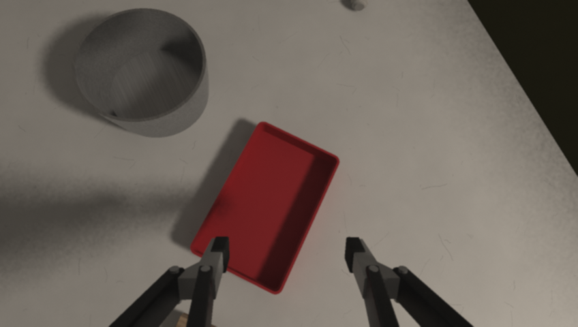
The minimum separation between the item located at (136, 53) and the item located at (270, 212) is 2 inches.
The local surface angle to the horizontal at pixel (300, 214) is 0 degrees.
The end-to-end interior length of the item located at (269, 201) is 5 inches.
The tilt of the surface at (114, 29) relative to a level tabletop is 85 degrees.
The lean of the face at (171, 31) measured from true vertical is 6 degrees.
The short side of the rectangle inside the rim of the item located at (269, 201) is 3 inches.
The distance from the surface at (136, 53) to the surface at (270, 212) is 8 inches.
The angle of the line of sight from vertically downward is 16 degrees.
